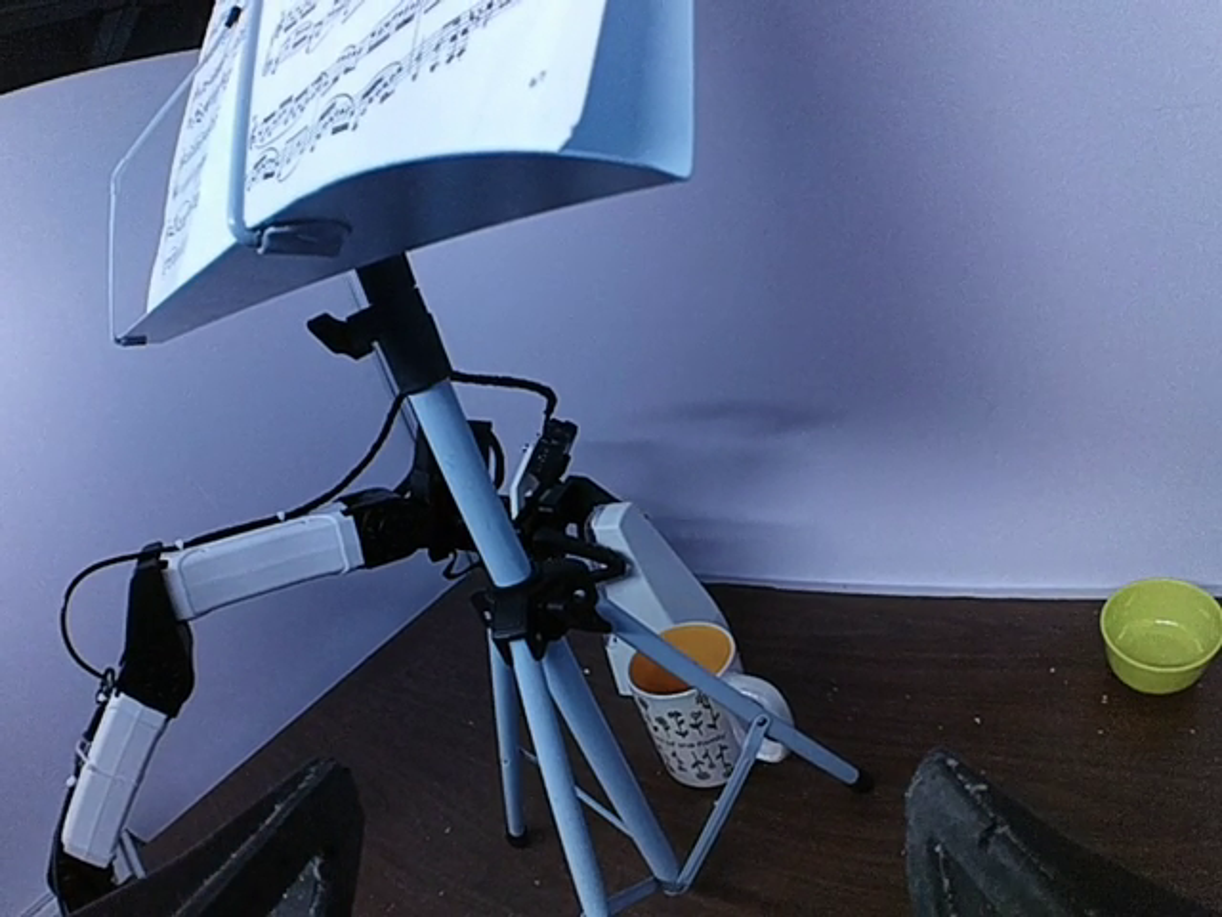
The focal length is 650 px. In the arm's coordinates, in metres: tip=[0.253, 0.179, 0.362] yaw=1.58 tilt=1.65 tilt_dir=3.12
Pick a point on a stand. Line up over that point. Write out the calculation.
Stand: at (411, 115)
Where the gripper would land: below the picture
Offset right in the picture ≈ -0.006 m
Offset up in the picture ≈ 0.056 m
Picture right, in the arm's axes = (cos(yaw), sin(yaw)) = (cos(1.58), sin(1.58)) = (-0.009, 1.000)
Picture up, in the arm's axes = (-sin(yaw), cos(yaw)) = (-1.000, -0.009)
Move = offset right × picture right + offset up × picture up = -0.006 × (-0.009, 1.000) + 0.056 × (-1.000, -0.009) = (-0.056, -0.007) m
Target = tip + move = (0.253, 0.179) + (-0.056, -0.007) = (0.197, 0.172) m
Length of the move = √((-0.056)² + (-0.007)²) = 0.056 m
Lined up to begin with (within 0.02 m)? 0.056 ≥ 0.02, so no
